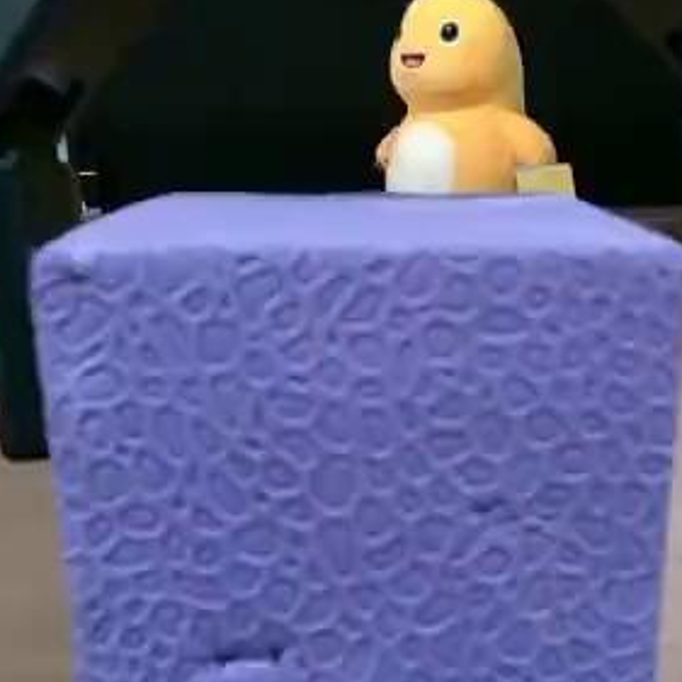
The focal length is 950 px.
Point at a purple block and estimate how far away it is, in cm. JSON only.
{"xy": [367, 430], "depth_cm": 8.2}
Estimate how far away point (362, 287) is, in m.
0.08
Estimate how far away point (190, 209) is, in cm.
9.8
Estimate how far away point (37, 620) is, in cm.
26.0
